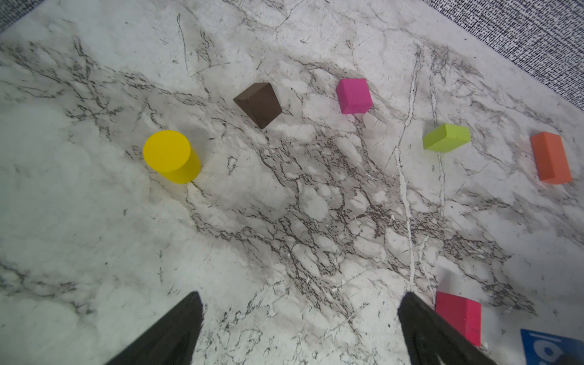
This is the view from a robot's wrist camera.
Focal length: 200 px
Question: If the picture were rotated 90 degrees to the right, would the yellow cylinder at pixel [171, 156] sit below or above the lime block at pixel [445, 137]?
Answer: above

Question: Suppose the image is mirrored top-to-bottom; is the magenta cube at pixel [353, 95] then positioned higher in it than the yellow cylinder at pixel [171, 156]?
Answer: no

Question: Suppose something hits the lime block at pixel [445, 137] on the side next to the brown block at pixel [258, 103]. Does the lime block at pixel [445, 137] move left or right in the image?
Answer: right

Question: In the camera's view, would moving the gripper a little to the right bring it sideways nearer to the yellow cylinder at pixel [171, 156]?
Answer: no

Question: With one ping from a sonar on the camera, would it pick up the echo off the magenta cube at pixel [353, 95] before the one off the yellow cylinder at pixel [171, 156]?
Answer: no

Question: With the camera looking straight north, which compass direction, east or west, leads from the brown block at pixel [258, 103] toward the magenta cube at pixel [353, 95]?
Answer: east

